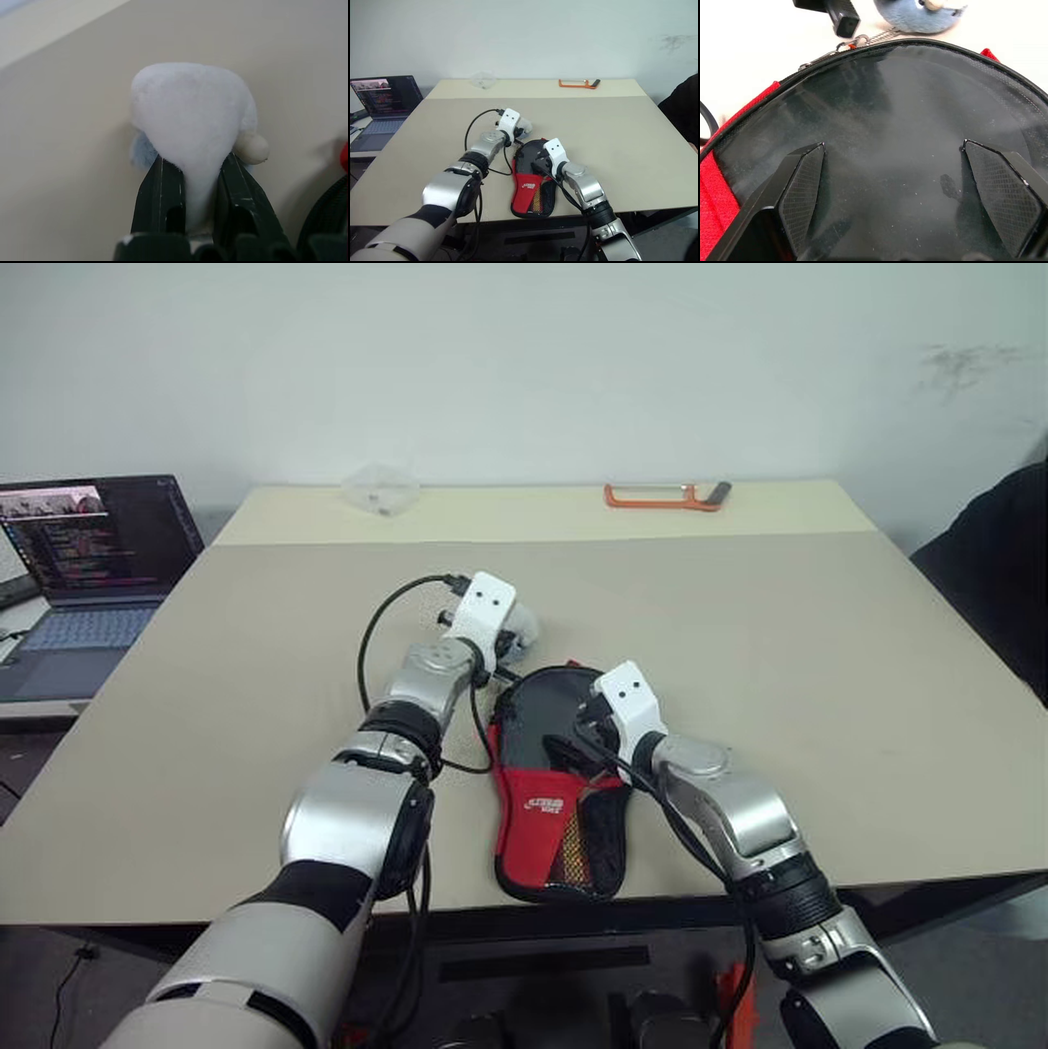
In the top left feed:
i need the depth for the pale fluffy plush charm at x=190, y=117
(in cm) Return JSON.
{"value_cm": 7.1}

Camera distance of the point at x=167, y=139 in cm? Return JSON.
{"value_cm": 7.1}

how far away is the pale fluffy plush charm at x=190, y=117 from the point at x=164, y=81
(in cm) Return JSON.
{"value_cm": 1.7}

Need the closer of the point at x=262, y=192 and the point at x=337, y=134 to the camera. Return JSON.
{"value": "point at x=262, y=192"}

I need to know: is the point at x=174, y=163 nearer the camera than the point at x=319, y=146 is? Return JSON.
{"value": true}

What is the distance between the camera and the point at x=164, y=81 in cm? Return JSON.
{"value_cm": 7.7}

what is distance of the point at x=152, y=181 to the camera
(in cm) Return JSON.
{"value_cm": 6.5}

